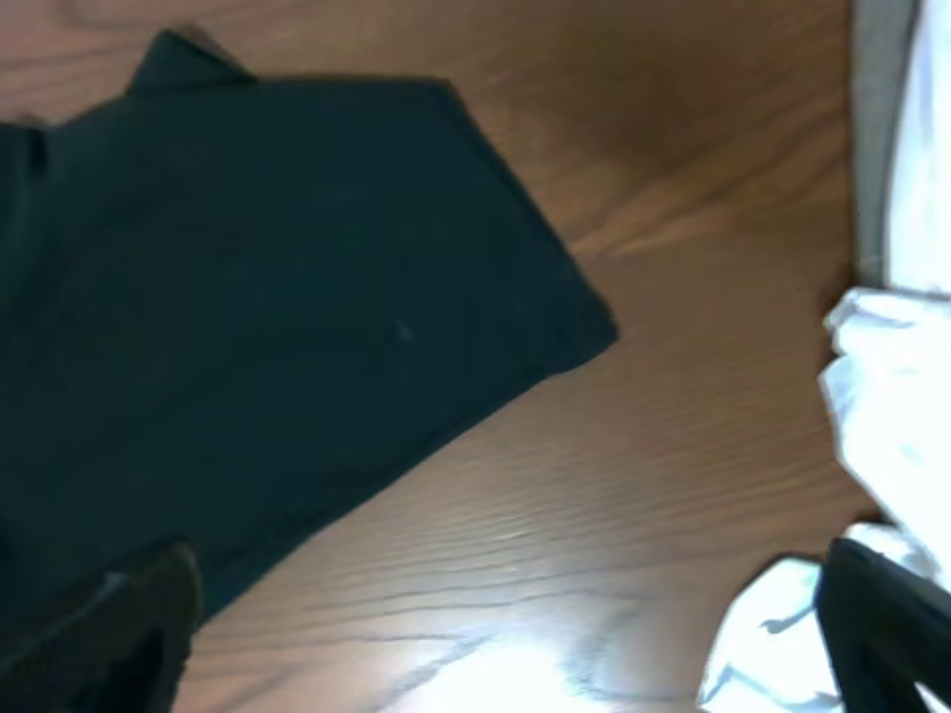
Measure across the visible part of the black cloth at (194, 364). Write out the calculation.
Actual size ≈ 29.7 cm
Edges: (94, 109), (272, 562)
Apparent size = √((272 - 94)² + (562 - 109)²) = 487 px
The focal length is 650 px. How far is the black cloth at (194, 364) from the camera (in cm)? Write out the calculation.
Depth = focal length · actual size / apparent size = 650 · 29.7 / 487 = 39.6 cm
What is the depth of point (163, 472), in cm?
37.2
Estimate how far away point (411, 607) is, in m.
0.347
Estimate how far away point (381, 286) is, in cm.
36.3
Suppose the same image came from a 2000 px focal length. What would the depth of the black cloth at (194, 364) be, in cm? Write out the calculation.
Depth = focal length · actual size / apparent size = 2000 · 29.7 / 487 = 122.0 cm
